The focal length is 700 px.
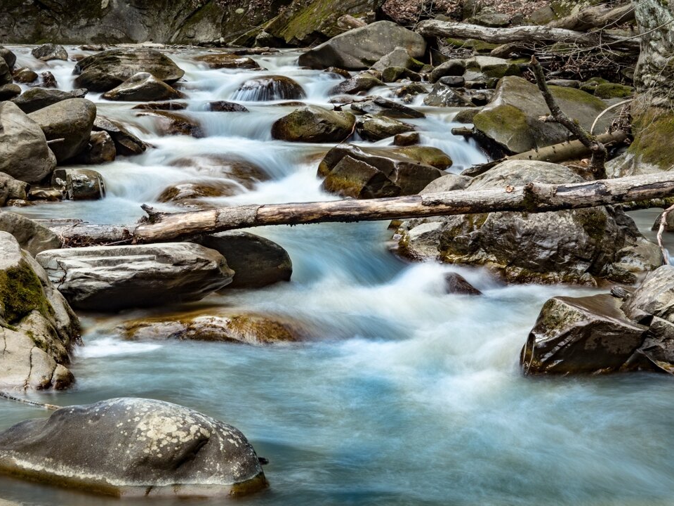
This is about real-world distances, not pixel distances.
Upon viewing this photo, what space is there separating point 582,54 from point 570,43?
111 inches

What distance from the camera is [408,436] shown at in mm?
4331

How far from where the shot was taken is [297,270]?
7.37m

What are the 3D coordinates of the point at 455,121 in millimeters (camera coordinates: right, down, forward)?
(2298, -2565, 13717)

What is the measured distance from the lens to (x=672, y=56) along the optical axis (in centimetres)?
1010

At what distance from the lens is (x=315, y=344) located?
586cm

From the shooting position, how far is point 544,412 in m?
4.72

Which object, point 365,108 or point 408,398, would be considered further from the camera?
point 365,108

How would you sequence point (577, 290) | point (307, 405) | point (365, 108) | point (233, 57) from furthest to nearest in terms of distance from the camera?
point (233, 57) → point (365, 108) → point (577, 290) → point (307, 405)

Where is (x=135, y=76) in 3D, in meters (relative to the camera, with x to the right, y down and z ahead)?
(-4.38, -3.84, 14.92)

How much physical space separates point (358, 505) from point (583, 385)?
242 centimetres

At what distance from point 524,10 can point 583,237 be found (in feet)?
54.6

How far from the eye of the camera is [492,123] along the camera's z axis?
1175cm

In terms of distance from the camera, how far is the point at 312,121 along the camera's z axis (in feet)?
41.1

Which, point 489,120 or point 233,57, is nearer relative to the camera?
point 489,120

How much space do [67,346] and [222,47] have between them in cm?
2065

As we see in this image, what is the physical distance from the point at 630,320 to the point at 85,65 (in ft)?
48.5

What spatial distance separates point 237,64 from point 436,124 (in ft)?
23.4

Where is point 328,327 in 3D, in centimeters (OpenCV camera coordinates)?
(-8, 66, 614)

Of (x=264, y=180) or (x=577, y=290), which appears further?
(x=264, y=180)

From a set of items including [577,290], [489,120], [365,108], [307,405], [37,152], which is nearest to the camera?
[307,405]

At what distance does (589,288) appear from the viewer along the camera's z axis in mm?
6962

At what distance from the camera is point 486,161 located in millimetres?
11976
